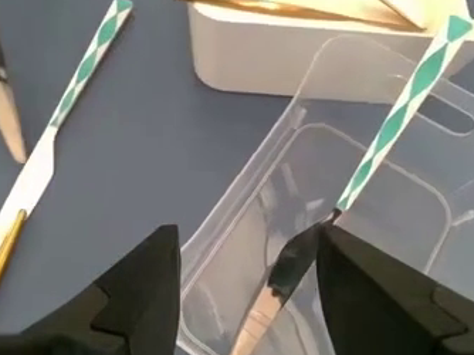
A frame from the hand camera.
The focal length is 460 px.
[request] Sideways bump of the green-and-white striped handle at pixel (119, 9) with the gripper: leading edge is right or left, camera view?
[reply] Left
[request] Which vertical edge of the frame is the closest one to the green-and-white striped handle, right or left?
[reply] Left
